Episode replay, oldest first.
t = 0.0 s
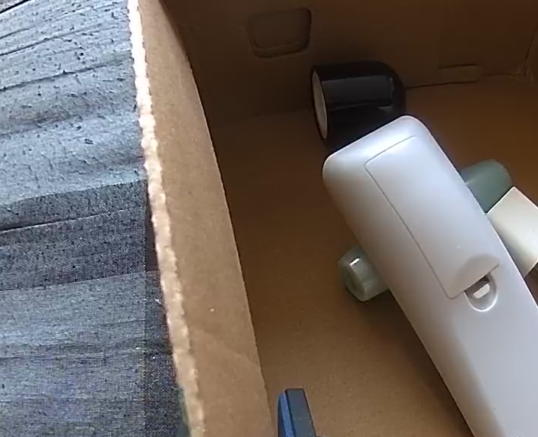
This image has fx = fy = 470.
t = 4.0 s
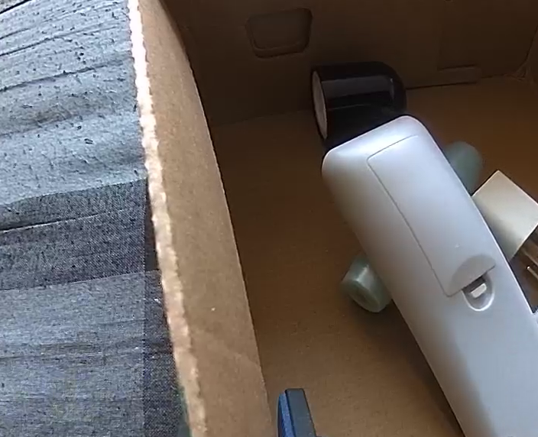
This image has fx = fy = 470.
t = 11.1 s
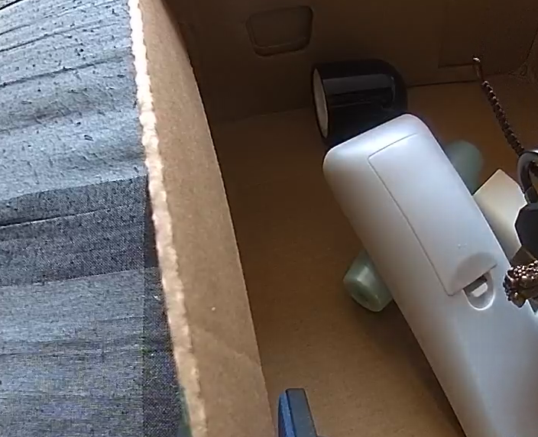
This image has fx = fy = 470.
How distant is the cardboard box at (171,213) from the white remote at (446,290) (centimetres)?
10.2 cm
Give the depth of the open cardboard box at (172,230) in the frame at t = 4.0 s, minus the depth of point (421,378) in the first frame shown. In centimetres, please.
-8.5 cm
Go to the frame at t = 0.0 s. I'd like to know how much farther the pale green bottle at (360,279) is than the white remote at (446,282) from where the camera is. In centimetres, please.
2.5 cm
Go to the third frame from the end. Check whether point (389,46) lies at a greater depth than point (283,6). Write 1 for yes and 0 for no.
1
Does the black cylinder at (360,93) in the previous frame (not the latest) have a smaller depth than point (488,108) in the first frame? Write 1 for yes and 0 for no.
1
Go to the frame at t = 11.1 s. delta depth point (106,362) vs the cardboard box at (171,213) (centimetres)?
9.5 cm
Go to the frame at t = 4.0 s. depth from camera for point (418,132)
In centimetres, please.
16.5 cm
